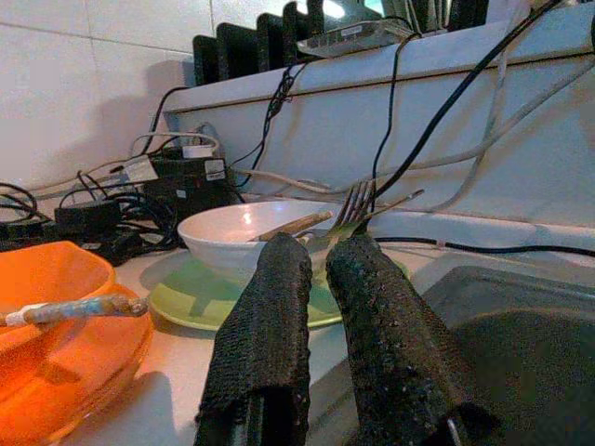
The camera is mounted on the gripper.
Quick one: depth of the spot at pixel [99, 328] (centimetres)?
About 25.7 cm from the camera.
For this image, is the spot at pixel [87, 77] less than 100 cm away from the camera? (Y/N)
Y
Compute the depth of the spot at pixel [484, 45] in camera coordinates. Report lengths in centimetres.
Close to 36.2 cm.
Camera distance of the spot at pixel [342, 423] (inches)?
It's 7.6 in away.
